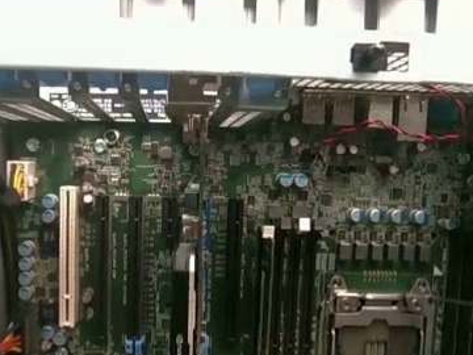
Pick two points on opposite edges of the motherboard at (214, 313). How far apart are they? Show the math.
Physical span ≈ 26.8 cm
Opposite edges: (27, 328), (445, 296)
Span in pixels = sqrt((445 - 27)^2 + (328 - 296)^2) = 419 px
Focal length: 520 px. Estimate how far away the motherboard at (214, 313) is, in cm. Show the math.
Depth = focal length * physical span / span in pixels = 520 * 26.8 / 419 = 33.3 cm
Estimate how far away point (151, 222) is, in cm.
32.5
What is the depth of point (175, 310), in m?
0.257
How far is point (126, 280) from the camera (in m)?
0.328
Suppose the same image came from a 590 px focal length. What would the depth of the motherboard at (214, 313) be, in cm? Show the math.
Depth = focal length * physical span / span in pixels = 590 * 26.8 / 419 = 37.7 cm
